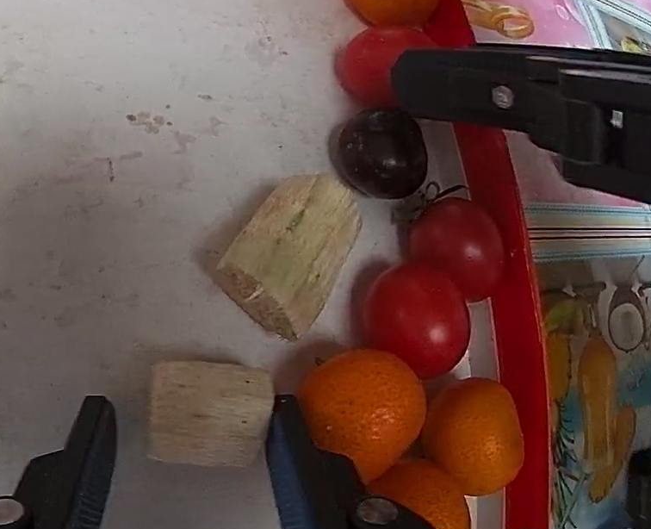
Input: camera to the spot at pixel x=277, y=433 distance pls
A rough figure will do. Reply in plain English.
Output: Close to 4 in.
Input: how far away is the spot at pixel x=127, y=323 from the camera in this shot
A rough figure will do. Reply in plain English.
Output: 5 in.
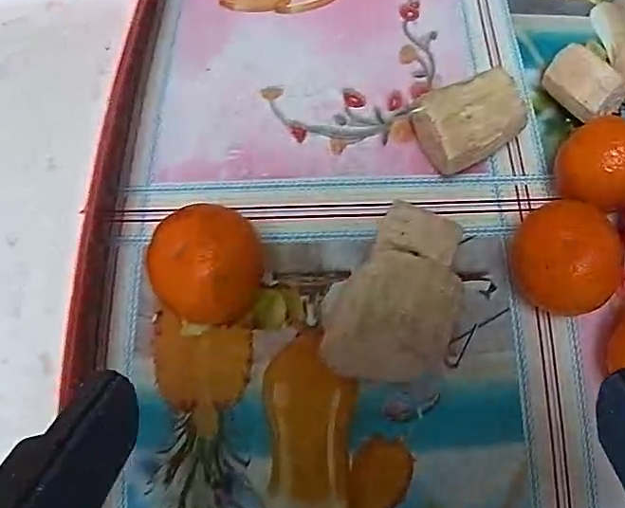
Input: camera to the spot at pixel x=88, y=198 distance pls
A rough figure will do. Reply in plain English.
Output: Close to 7 in.
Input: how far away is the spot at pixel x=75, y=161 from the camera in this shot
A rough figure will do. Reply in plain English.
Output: 8 in.
